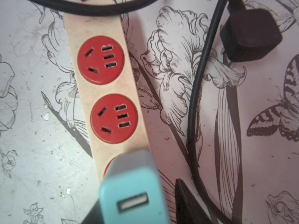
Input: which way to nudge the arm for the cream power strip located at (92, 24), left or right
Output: left
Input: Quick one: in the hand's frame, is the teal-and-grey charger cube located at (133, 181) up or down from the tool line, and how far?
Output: up 3.7 centimeters
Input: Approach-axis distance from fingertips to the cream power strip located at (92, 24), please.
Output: 6.2 centimeters
